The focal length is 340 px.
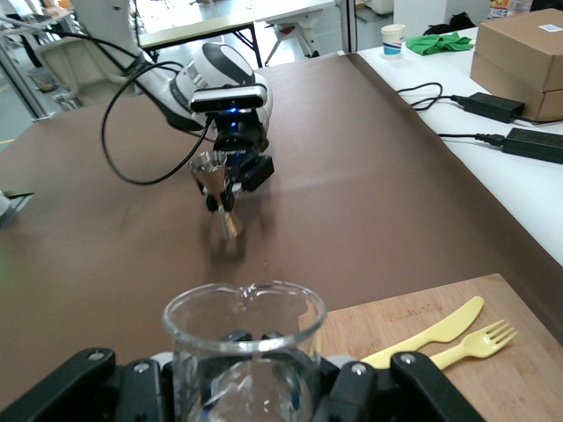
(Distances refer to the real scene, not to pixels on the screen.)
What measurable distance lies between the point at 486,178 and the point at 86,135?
3.487ft

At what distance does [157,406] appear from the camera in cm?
9.2

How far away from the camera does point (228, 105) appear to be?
0.476 metres

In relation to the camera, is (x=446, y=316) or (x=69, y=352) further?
(x=69, y=352)

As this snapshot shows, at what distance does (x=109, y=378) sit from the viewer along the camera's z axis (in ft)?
0.337

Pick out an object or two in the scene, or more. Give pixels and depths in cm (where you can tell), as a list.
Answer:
- beaker (244, 345)
- jigger (213, 180): 45.5 cm

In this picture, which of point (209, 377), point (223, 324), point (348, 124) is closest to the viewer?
point (209, 377)

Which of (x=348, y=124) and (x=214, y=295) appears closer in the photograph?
(x=214, y=295)

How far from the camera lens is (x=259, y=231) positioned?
1.856 ft

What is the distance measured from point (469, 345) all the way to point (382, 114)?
0.598 m

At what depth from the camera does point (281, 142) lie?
0.787 m

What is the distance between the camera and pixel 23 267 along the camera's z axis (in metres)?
0.597

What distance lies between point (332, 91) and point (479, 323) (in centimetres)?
76.2

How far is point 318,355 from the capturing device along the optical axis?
11.4 cm

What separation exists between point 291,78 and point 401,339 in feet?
3.101

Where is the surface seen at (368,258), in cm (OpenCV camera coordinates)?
(12.0, 6.5, 48.3)

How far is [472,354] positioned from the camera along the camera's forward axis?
336 millimetres

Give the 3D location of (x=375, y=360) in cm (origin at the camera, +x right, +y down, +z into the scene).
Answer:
(9.4, 15.1, 34.7)
